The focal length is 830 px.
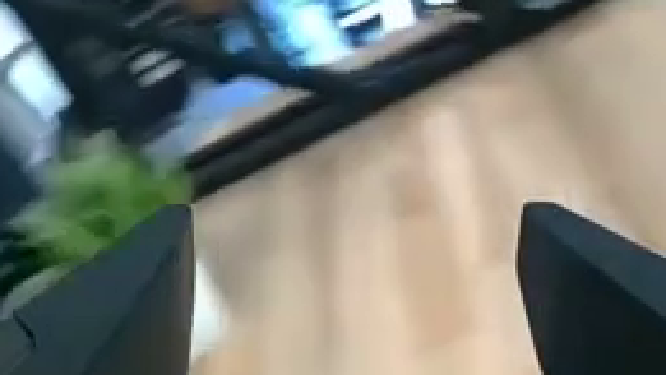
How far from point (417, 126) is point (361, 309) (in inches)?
8.53

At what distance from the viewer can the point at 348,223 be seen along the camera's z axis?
24.92 inches

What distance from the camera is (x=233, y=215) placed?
74.6 centimetres

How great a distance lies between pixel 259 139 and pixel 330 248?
0.227 m

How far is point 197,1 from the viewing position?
181.2 centimetres

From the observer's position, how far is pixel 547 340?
100 millimetres

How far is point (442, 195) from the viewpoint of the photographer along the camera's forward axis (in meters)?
0.597

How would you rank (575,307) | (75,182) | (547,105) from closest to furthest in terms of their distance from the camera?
(575,307) → (75,182) → (547,105)

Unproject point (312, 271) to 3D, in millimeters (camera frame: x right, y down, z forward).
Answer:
(-15, 59, 605)

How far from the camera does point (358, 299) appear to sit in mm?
548

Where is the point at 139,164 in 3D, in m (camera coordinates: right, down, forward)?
(-0.134, -0.016, 0.565)

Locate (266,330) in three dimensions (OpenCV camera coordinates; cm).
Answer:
(-4.6, 9.6, 57.2)

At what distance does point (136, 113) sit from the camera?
0.775 m

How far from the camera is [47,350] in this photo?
67 millimetres

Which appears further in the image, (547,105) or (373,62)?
(373,62)

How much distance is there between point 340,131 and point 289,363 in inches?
11.54

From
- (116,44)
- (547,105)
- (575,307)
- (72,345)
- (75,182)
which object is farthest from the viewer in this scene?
(116,44)

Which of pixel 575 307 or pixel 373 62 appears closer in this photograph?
pixel 575 307

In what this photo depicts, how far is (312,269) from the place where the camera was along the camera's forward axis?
1.983 feet

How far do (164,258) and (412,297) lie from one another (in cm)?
44.4

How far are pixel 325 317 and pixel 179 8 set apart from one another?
1.414 m

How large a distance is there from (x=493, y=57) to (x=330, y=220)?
21.9 cm
